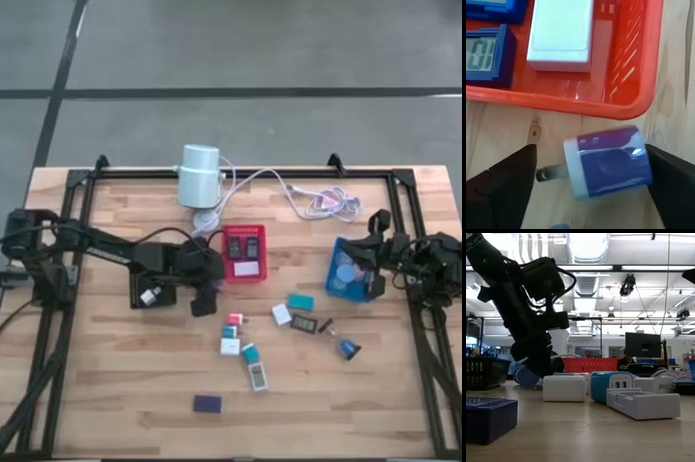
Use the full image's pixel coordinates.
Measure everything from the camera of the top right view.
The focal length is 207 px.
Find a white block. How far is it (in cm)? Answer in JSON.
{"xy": [561, 31], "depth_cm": 11.2}
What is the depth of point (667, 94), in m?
0.12
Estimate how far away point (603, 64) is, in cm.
12.3
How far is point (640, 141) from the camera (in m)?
0.09
